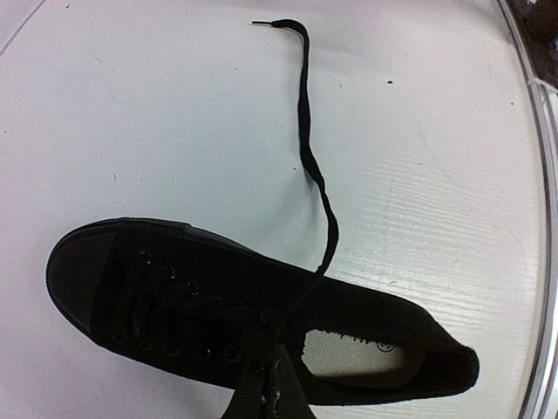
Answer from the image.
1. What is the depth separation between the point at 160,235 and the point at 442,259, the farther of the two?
26 millimetres.
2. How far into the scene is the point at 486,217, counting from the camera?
196 millimetres.
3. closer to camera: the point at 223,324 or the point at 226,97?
The point at 223,324.
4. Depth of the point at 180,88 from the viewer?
233 millimetres.
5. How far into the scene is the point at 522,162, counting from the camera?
210 millimetres.
